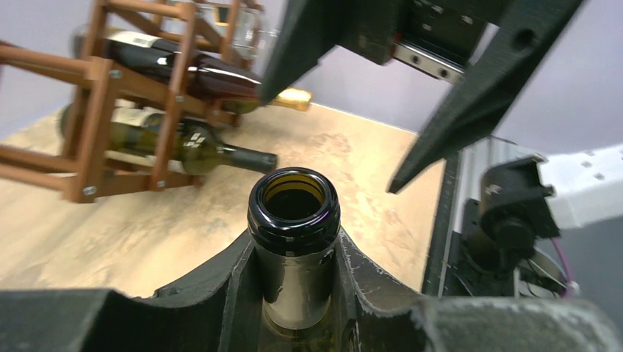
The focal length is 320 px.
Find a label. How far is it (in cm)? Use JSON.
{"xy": [139, 39], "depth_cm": 41.3}
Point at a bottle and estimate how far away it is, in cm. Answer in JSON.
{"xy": [202, 152], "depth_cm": 41.2}
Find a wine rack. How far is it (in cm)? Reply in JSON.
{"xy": [102, 177], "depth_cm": 28.7}
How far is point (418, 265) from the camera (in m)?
0.419
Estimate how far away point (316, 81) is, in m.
0.684
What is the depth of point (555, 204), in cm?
30.1
